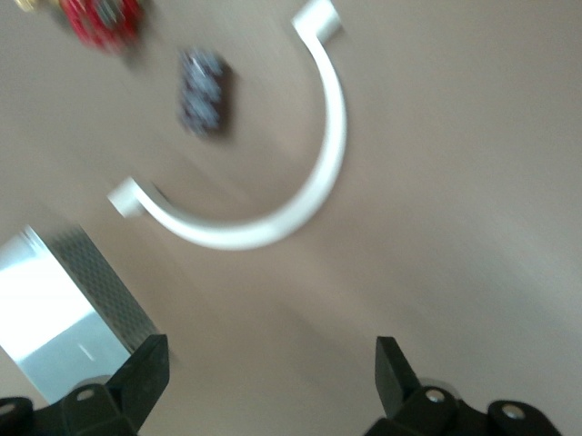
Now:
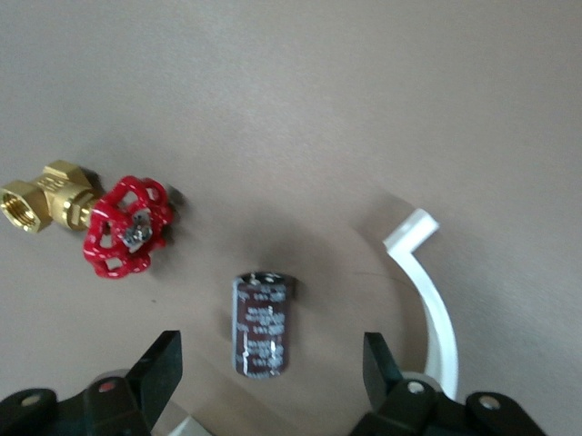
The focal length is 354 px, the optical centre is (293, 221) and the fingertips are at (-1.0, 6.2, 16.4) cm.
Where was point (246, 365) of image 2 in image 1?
[190, 125]
